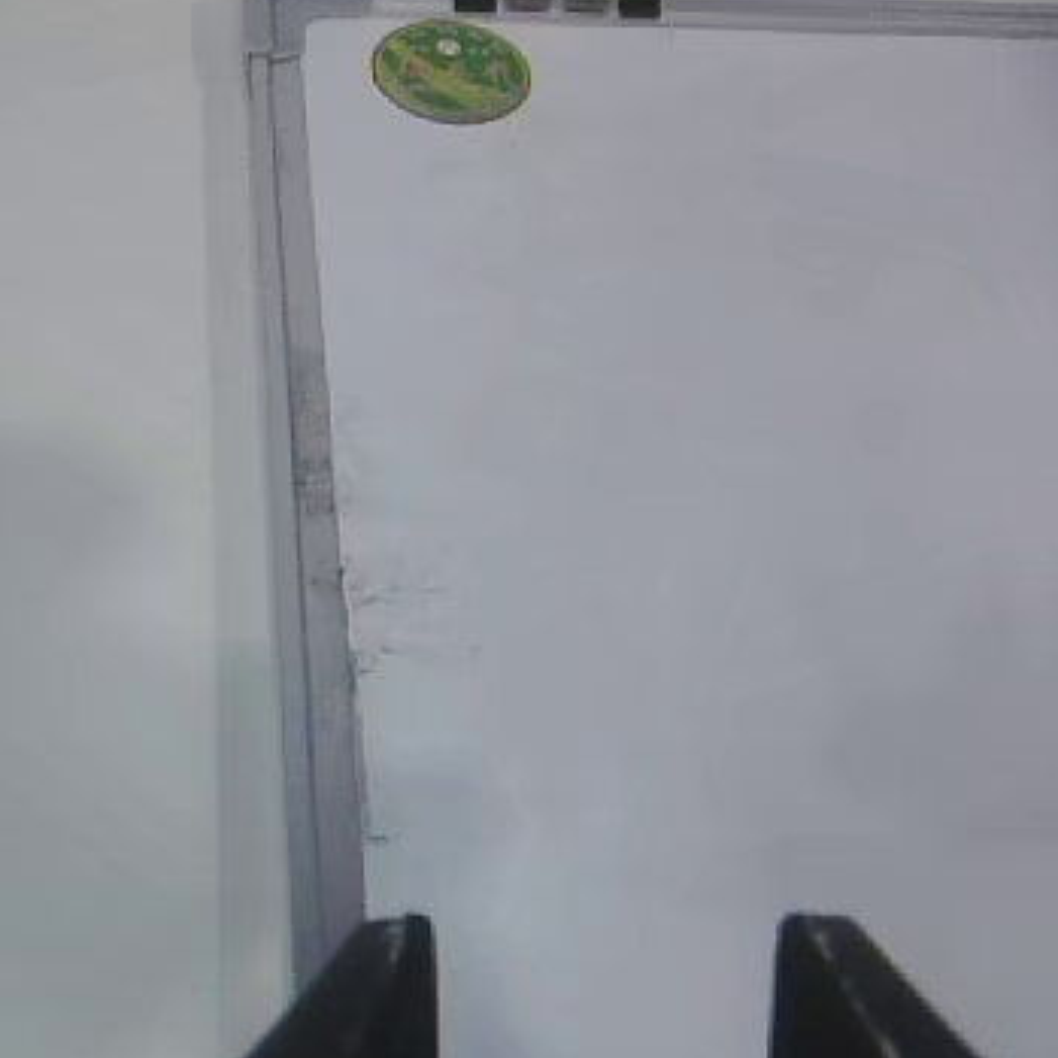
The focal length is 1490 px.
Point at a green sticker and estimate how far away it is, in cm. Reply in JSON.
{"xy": [462, 74], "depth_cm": 51.3}
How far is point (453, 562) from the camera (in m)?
0.40
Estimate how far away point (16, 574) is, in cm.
39.1
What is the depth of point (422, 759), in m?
0.37
